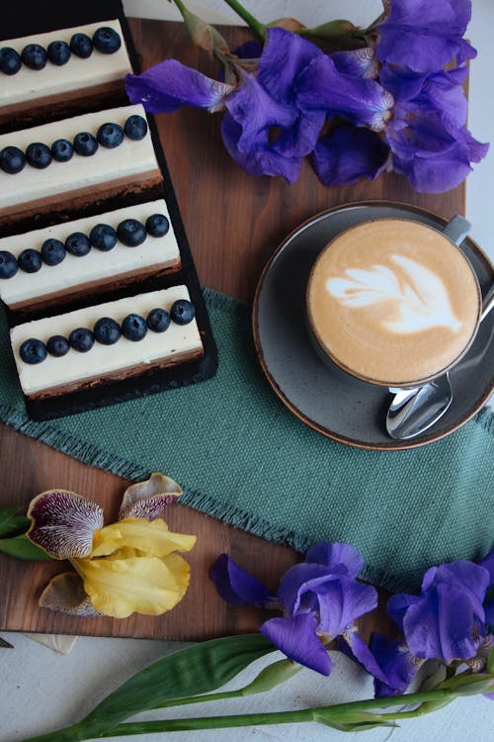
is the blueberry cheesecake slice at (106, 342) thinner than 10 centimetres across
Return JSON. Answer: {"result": true}
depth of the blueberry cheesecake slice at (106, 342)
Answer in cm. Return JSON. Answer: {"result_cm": 75.9}
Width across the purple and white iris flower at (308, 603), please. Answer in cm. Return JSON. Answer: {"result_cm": 9.3}
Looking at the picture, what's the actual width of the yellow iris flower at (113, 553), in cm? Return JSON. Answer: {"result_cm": 9.9}
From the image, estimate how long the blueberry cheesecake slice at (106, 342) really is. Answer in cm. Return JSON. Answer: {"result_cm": 11.2}
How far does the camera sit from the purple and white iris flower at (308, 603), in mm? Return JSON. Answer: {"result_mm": 772}
